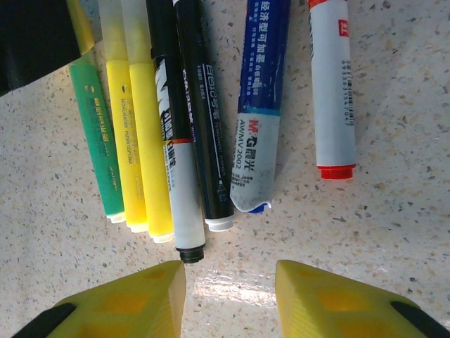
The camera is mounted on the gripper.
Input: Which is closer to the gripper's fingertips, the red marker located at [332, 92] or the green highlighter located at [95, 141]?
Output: red marker
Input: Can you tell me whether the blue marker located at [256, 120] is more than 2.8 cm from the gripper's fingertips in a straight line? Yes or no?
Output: Yes
